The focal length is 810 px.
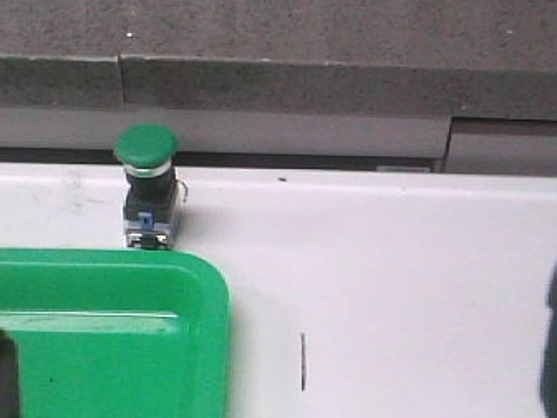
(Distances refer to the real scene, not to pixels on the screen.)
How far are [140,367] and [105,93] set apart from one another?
0.612ft

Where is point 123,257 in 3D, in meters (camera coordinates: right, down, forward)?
(-0.090, 0.028, 0.476)

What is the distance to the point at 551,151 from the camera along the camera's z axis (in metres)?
0.582

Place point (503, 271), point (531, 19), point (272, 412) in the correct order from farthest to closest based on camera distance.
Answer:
point (531, 19)
point (503, 271)
point (272, 412)

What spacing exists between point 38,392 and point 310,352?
0.148 m

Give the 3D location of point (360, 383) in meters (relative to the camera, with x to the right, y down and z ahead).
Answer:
(0.044, 0.094, 0.456)

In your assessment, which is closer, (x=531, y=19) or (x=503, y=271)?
(x=503, y=271)

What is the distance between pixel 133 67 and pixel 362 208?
0.181 metres

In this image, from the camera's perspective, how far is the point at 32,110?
560 millimetres

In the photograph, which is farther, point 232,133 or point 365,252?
point 232,133

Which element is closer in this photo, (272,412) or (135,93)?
(272,412)

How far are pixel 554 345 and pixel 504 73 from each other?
1.434ft

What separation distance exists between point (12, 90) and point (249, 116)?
0.161 metres

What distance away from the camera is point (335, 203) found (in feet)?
1.850

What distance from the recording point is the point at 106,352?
464mm

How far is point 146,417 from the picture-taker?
1.427 feet

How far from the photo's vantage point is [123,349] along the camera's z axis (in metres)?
0.466

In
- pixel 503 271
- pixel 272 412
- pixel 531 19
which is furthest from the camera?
pixel 531 19

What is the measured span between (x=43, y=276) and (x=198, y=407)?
127 mm

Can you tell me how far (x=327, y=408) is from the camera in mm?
444

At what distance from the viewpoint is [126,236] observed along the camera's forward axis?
517 mm

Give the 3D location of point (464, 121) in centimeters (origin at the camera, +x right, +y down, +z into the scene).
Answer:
(12.9, -6.0, 56.6)

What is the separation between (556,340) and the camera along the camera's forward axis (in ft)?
0.375
